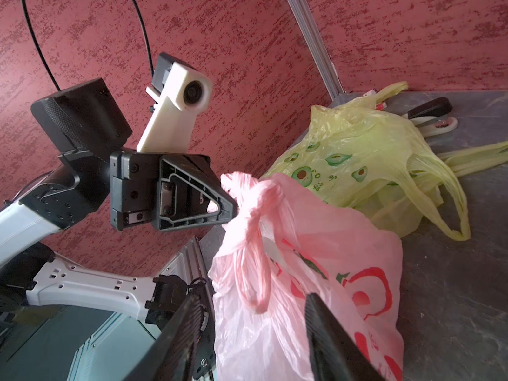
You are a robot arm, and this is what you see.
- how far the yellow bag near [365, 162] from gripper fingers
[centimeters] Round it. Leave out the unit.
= 45
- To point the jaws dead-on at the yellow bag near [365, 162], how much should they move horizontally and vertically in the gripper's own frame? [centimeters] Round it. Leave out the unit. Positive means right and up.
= [24, -7]
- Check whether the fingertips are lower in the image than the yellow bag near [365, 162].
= yes
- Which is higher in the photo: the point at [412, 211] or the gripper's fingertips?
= the point at [412, 211]
